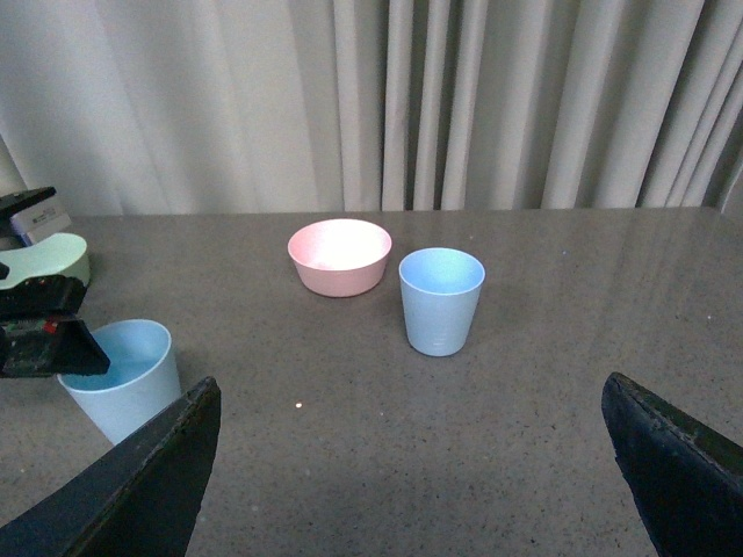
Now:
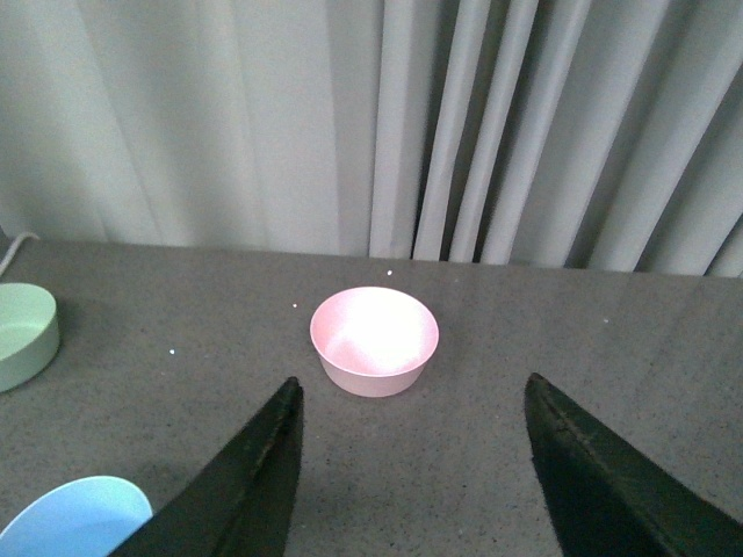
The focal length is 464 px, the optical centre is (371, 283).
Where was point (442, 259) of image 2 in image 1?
[407, 209]
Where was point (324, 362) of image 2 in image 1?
[299, 269]
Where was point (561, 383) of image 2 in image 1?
[499, 282]
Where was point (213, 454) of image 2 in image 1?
[212, 337]
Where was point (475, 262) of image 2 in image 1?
[435, 210]
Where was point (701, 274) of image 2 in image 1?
[632, 206]
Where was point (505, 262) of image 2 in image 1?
[460, 208]
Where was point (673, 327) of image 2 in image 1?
[602, 243]
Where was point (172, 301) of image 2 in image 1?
[179, 248]
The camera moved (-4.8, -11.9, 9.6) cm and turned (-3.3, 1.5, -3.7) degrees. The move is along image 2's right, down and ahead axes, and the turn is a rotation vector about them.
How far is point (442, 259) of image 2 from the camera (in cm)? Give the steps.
Match in image 1: (407, 209)
Lens distortion: small
Without the rotation = (407, 209) rotated by (3.3, -1.5, 3.7) degrees = (401, 184)
Shift in y = 184 - 259 = -75 px
Pixels from centre = 184 - 283 = -99 px
Depth = (focal length * move down - pixels from centre * move ahead) / shift = (464 * (-11.9) - (-99) * 9.6) / (-75) = (-5521.6 - (-950.4)) / (-75) = -4571.2 / (-75) = 60.9 cm
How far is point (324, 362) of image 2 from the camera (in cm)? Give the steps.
Match in image 1: (299, 269)
Lens distortion: small
Without the rotation = (299, 269) rotated by (3.3, -1.5, 3.7) degrees = (288, 237)
Shift in y = 237 - 362 = -125 px
Pixels from centre = 237 - 283 = -46 px
Depth = (focal length * move down - pixels from centre * move ahead) / shift = (464 * (-11.9) - (-46) * 9.6) / (-125) = (-5521.6 - (-441.6)) / (-125) = -5080 / (-125) = 40.6 cm
